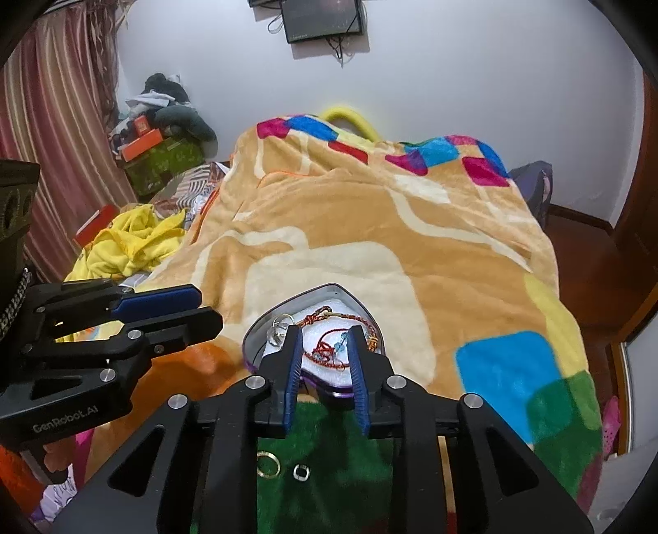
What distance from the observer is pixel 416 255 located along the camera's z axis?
254mm

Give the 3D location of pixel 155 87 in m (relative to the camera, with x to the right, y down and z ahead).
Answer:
(-1.134, -1.268, 1.112)

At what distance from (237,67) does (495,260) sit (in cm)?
162.7

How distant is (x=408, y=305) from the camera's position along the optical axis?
21.6 cm

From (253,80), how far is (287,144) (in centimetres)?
106.5

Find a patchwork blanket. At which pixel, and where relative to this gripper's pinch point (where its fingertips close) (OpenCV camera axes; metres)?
[370,229], offset (0.054, -0.083, 0.147)

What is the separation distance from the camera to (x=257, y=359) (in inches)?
6.56

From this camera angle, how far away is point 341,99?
1141 mm

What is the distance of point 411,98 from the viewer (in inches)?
40.33

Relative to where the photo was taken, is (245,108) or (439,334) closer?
(439,334)

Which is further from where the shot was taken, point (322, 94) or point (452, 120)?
point (322, 94)

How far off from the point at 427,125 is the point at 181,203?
1254mm

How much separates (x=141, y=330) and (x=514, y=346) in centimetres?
25.8

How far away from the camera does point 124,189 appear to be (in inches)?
53.47

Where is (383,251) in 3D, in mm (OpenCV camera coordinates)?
(65, -21, 261)

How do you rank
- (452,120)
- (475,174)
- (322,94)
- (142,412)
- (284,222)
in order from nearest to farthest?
1. (142,412)
2. (284,222)
3. (475,174)
4. (452,120)
5. (322,94)

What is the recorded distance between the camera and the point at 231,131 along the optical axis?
56.60 inches

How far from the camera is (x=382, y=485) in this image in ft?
0.362
